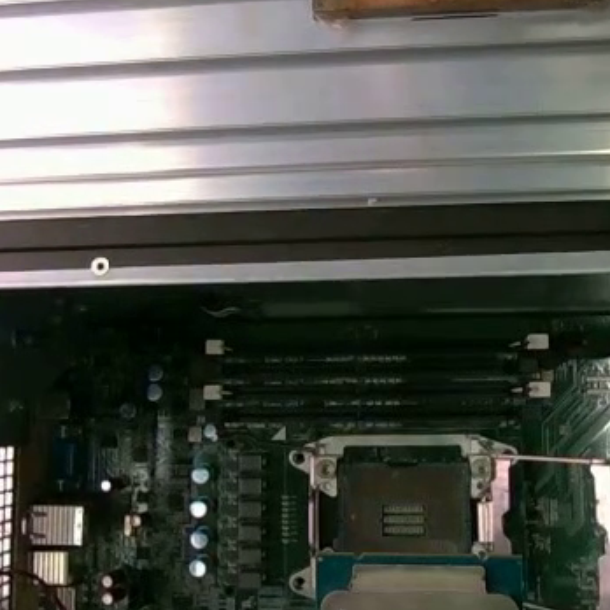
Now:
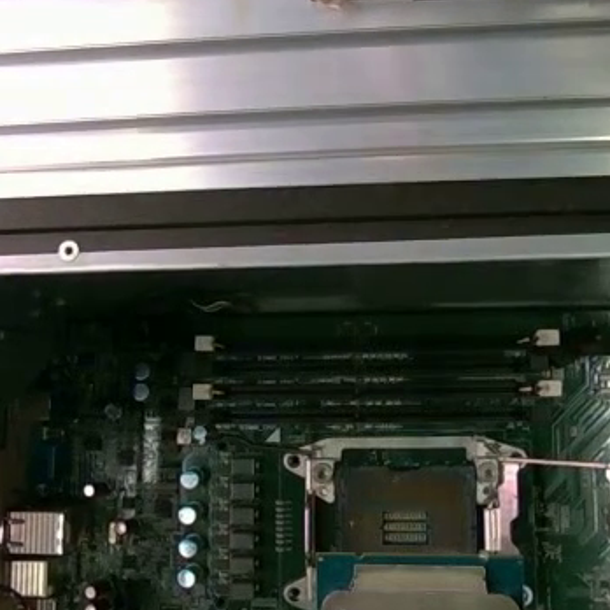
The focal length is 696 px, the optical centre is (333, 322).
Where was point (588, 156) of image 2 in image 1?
[577, 169]
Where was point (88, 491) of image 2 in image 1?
[105, 486]
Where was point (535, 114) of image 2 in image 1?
[527, 129]
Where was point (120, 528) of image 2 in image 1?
[134, 521]
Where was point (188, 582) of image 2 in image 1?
[199, 572]
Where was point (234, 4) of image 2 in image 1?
[240, 23]
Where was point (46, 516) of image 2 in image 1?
[66, 509]
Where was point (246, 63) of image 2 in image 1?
[253, 80]
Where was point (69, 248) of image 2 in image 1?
[100, 264]
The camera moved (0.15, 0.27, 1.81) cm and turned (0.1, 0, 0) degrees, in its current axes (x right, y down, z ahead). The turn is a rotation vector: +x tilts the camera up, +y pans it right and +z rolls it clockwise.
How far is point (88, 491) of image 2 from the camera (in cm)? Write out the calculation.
In image 1: (105, 486)
Lens distortion: small
Without the rotation = (105, 486) rotated by (-0.1, 0, 0) degrees = (105, 487)
Disparity in x = 105 - 88 = 17 px
Pixels from centre = 105 - 333 = -228 px
Depth = (focal length · move right - pixels from centre · move ahead) / disparity = (696 · 0.15 - (-228) · 1.81) / 17 = (104.4 - (-412.68)) / 17 = 517.08 / 17 = 30.4 cm
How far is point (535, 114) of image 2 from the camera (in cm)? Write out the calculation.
In image 1: (527, 129)
Lens distortion: small
Without the rotation = (527, 129) rotated by (-0.1, 0, 0) degrees = (527, 130)
Disparity in y = 130 - 114 = 16 px
Pixels from centre = 130 - 322 = -192 px
Depth = (focal length · move down - pixels from centre · move ahead) / disparity = (696 · 0.27 - (-192) · 1.81) / 16 = (187.92 - (-347.52)) / 16 = 535.44 / 16 = 33.5 cm
